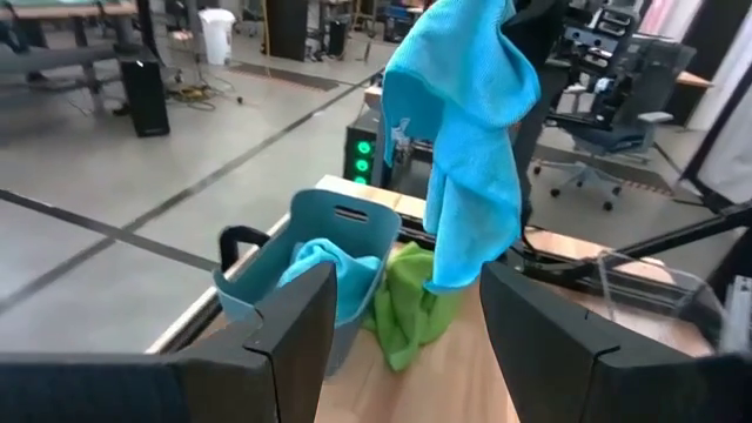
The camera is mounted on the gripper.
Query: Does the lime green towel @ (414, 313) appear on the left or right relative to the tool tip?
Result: right
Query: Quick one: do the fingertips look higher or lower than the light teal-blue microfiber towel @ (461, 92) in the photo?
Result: lower
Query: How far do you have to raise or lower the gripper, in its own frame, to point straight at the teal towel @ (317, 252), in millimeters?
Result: 173 mm down
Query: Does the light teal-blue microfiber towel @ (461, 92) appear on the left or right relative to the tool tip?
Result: right
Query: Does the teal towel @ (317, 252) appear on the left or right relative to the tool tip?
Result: left
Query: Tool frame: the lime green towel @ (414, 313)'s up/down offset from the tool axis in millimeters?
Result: 252 mm down
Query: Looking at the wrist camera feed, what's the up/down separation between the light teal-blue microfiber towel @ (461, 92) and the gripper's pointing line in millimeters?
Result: 44 mm up
